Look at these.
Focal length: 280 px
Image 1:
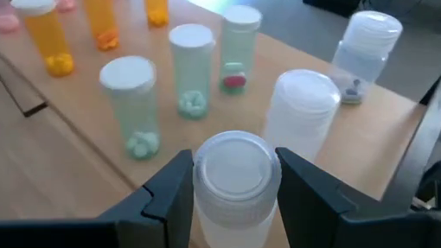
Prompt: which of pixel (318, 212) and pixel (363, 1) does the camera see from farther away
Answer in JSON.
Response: {"result": "pixel (363, 1)"}

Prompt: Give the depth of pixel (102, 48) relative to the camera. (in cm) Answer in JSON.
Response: {"result_cm": 24.6}

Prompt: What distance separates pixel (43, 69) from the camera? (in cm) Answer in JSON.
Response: {"result_cm": 22.7}

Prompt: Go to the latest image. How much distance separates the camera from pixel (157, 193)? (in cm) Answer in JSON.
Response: {"result_cm": 7.0}

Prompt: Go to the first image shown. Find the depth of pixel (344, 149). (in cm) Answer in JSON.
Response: {"result_cm": 19.1}

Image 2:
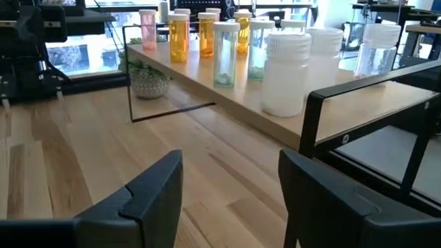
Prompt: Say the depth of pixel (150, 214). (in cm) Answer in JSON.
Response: {"result_cm": 6.5}

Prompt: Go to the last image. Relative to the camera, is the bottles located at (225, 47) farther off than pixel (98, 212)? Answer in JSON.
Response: {"result": true}

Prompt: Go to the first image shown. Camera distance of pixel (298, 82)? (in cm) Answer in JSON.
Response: {"result_cm": 13.9}

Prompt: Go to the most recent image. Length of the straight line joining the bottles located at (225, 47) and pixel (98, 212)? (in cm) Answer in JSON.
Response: {"result_cm": 23.0}

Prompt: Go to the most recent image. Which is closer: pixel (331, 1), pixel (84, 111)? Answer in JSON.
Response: {"result": "pixel (84, 111)"}

